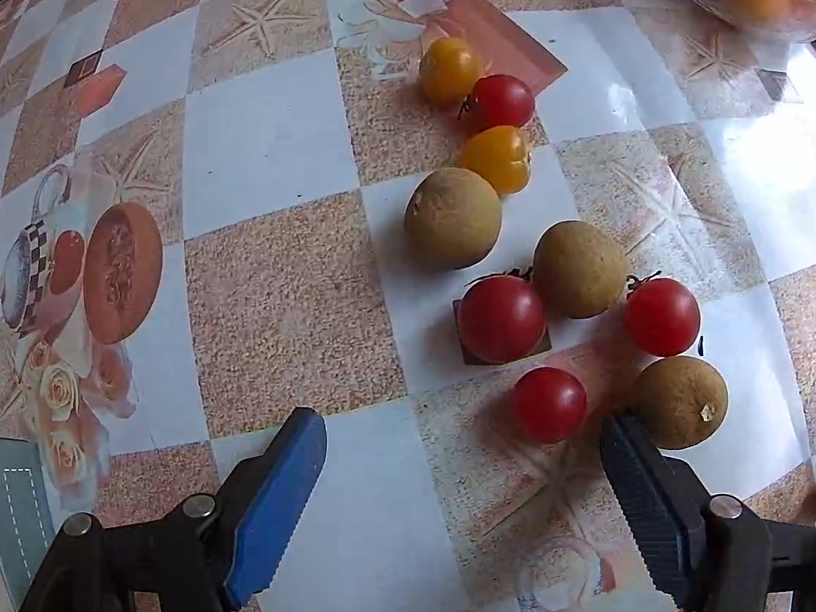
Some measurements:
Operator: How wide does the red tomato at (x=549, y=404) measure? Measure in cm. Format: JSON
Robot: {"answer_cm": 2.0}
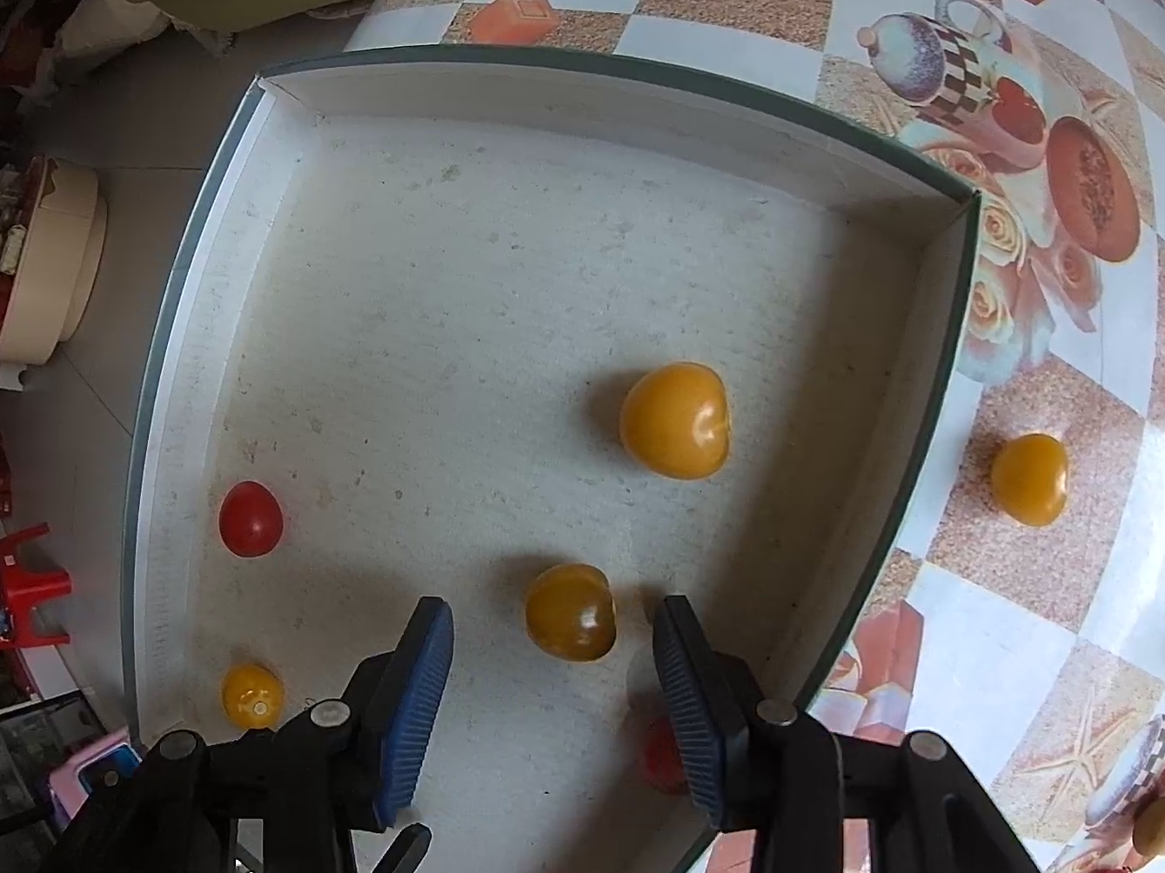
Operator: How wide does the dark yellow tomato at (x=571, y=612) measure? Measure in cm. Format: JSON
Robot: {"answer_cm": 2.1}
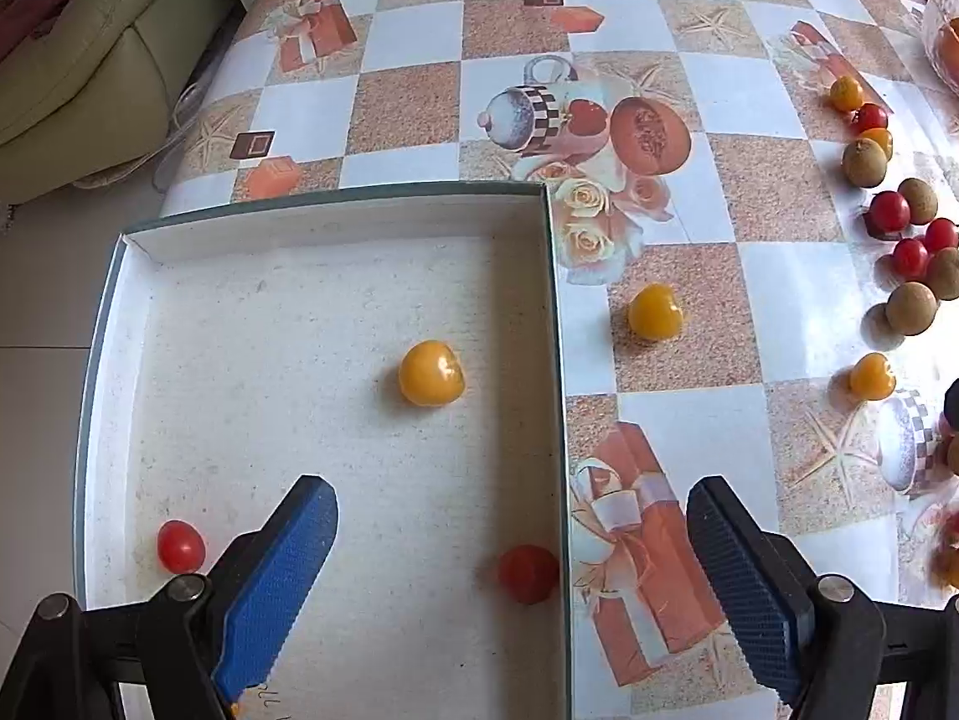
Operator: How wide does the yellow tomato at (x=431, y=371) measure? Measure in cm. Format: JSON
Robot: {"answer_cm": 2.4}
